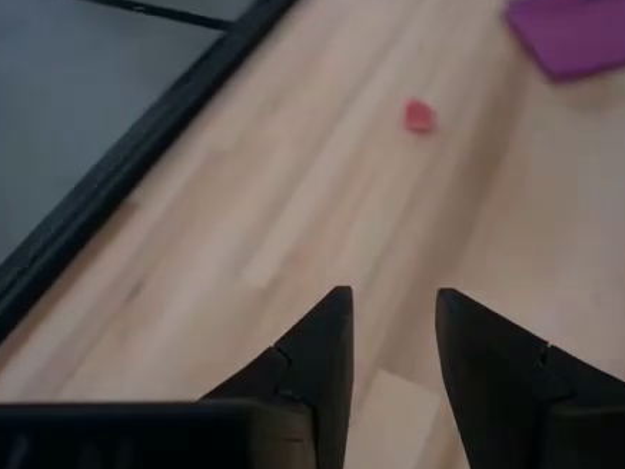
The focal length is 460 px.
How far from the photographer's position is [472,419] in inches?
3.19

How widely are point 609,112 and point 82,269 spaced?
0.443 meters

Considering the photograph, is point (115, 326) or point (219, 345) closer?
point (219, 345)

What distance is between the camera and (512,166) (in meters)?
0.352

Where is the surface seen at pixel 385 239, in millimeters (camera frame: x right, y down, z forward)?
(54, 4, 336)

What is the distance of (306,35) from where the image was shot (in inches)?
19.32

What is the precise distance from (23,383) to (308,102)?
0.311 metres

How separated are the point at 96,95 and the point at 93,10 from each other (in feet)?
2.168

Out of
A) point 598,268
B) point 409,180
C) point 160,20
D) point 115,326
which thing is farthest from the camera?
point 160,20

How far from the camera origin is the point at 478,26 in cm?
45.4

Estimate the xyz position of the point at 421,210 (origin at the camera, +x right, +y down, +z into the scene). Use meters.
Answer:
(0.082, -0.018, 0.344)

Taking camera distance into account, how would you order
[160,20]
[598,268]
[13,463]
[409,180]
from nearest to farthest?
[13,463] < [598,268] < [409,180] < [160,20]

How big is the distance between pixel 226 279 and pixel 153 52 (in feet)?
6.437

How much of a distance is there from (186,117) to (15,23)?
2451mm

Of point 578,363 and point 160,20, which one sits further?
point 160,20

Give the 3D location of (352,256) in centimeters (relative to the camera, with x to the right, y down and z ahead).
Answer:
(2.9, 1.6, 33.3)

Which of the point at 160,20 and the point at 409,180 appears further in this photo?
the point at 160,20

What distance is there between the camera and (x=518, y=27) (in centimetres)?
43.0

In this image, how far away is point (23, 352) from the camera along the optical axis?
33.7 cm

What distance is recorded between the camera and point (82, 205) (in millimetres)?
381

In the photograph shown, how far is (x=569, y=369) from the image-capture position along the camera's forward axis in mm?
64

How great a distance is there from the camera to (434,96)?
409mm

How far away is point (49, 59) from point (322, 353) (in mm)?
2466
